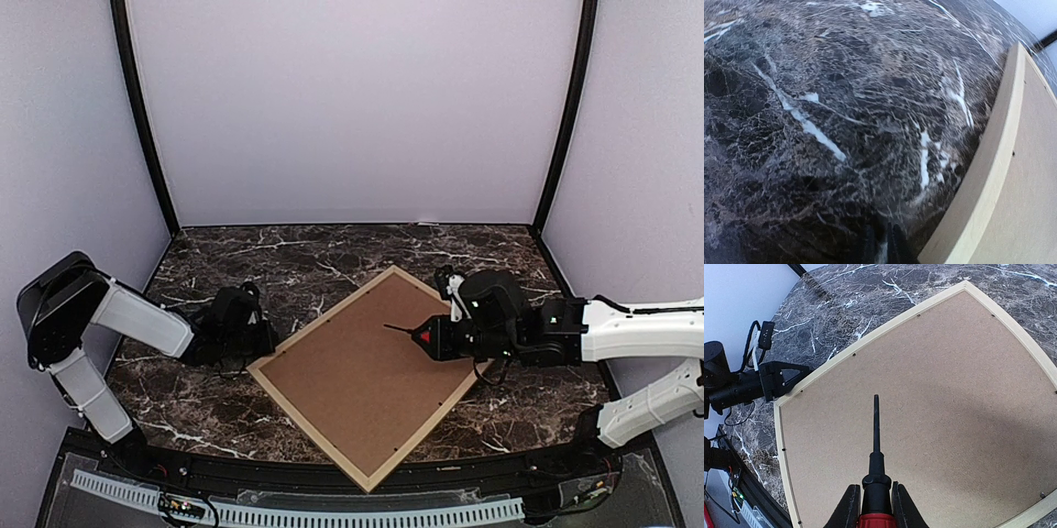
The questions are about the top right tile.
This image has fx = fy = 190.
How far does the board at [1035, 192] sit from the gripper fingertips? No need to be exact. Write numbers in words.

Seventeen centimetres.

